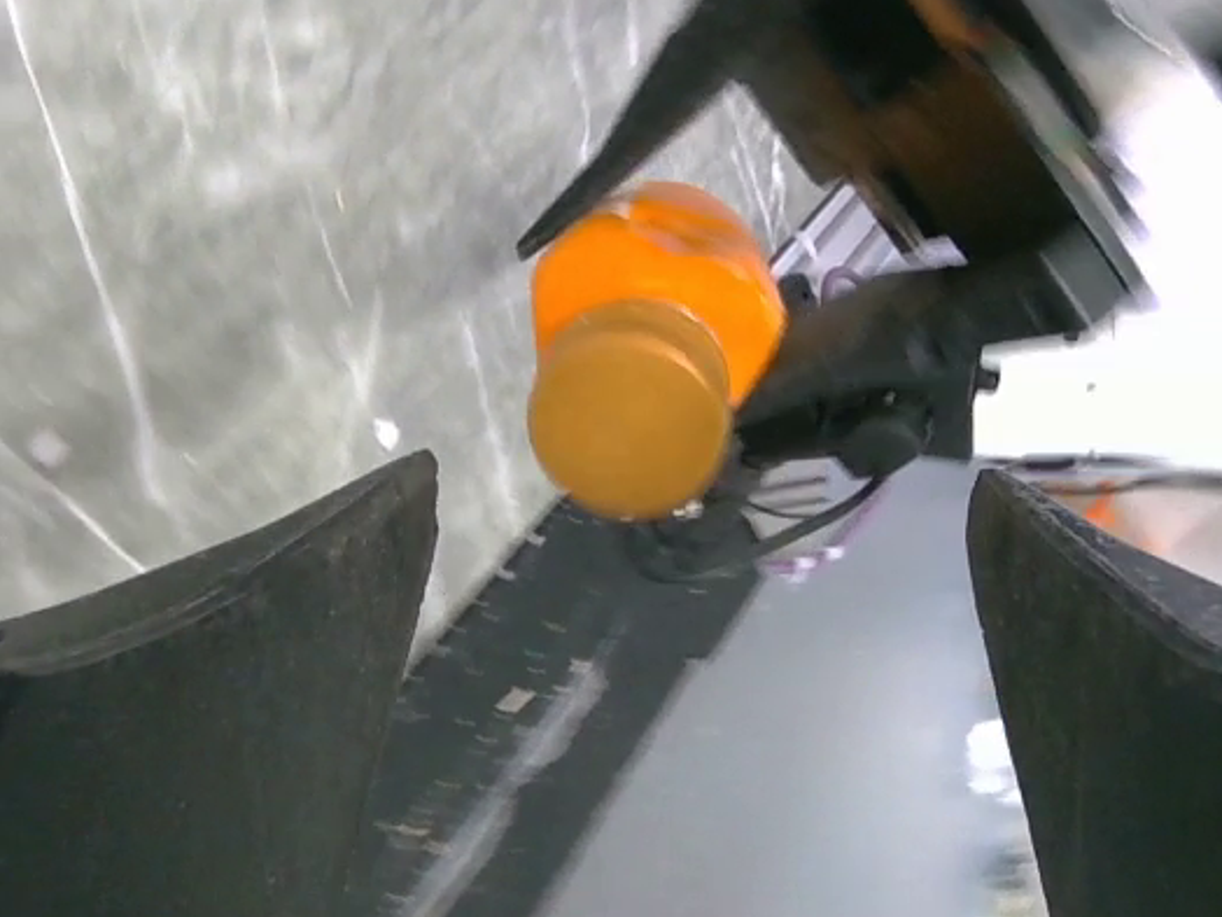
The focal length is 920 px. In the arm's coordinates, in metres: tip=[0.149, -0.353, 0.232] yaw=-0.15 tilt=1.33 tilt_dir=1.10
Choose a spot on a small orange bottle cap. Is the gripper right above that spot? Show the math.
Small orange bottle cap: pixel (630, 409)
Spot straight below the gripper: (152, 547)
Error right in the image ≈ 0.007 m
Error up in the image ≈ 0.017 m
Image right, in the arm's axes = (cos(yaw), sin(yaw)) = (cos(-0.15), sin(-0.15)) = (0.989, -0.149)
Image up, in the arm's axes = (-sin(yaw), cos(yaw)) = (0.149, 0.989)
Move = error right · image right + error up · image up = 0.007 · (0.989, -0.149) + 0.017 · (0.149, 0.989) = (0.009, 0.016) m
Target = tip + move = (0.149, -0.353) + (0.009, 0.016) = (0.158, -0.337) m
Distance to move = √(0.009² + 0.016²) = 0.018 m
Lined up (within 0.02 m)? 0.018 < 0.02, so yes
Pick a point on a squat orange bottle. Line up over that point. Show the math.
Squat orange bottle: pixel (656, 297)
Spot straight below the gripper: (152, 547)
Error right in the image ≈ 0.020 m
Error up in the image ≈ 0.046 m
Image right, in the arm's axes = (cos(yaw), sin(yaw)) = (cos(-0.15), sin(-0.15)) = (0.989, -0.149)
Image up, in the arm's axes = (-sin(yaw), cos(yaw)) = (0.149, 0.989)
Move = error right · image right + error up · image up = 0.020 · (0.989, -0.149) + 0.046 · (0.149, 0.989) = (0.027, 0.043) m
Target = tip + move = (0.149, -0.353) + (0.027, 0.043) = (0.176, -0.310) m
Distance to move = √(0.027² + 0.043²) = 0.051 m
Already lined up (within 0.02 m)? 0.051 ≥ 0.02, so no
